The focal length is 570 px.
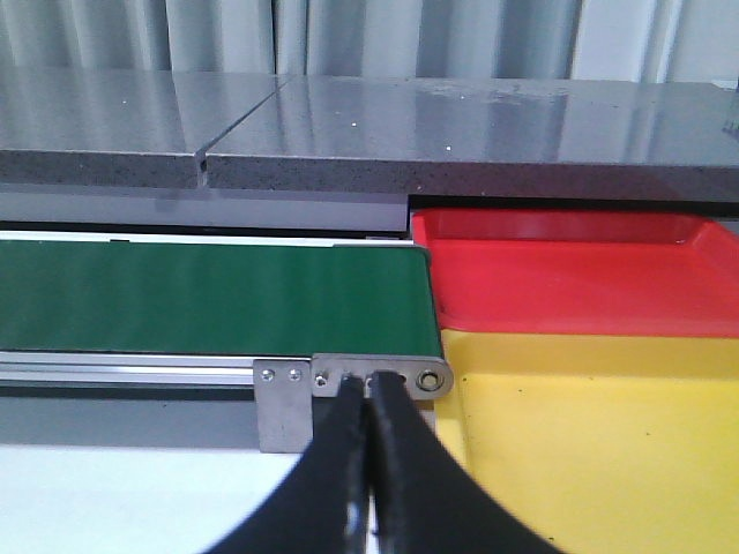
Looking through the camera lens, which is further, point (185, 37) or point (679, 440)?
point (185, 37)

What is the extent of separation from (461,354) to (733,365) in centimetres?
19.4

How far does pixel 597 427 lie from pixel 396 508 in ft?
1.115

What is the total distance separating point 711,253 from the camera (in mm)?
584

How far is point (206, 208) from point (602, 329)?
0.435m

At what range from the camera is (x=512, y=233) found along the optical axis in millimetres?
632

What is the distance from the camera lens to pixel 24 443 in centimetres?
35.7

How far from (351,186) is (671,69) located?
859mm

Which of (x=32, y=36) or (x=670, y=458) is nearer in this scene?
(x=670, y=458)

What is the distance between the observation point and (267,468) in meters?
0.341

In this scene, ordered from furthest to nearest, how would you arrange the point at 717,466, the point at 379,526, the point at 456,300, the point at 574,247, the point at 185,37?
1. the point at 185,37
2. the point at 574,247
3. the point at 456,300
4. the point at 717,466
5. the point at 379,526

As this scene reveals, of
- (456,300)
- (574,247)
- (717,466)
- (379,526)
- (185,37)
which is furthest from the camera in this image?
(185,37)

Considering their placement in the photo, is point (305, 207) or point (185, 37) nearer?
point (305, 207)

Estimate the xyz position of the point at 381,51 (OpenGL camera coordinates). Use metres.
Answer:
(0.034, 0.451, -1.213)

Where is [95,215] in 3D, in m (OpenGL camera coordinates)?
(-0.310, 0.055, -0.656)

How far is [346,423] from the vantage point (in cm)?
9.1

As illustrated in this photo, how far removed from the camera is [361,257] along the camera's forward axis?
442mm

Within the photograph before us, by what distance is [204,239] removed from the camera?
2.117ft

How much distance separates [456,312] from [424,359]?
18.1cm

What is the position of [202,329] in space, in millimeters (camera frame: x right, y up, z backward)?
(-100, -40, -348)

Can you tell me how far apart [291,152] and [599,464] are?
0.424m

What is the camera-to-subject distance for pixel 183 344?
33.3cm

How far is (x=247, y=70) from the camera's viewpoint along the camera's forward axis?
119.8cm
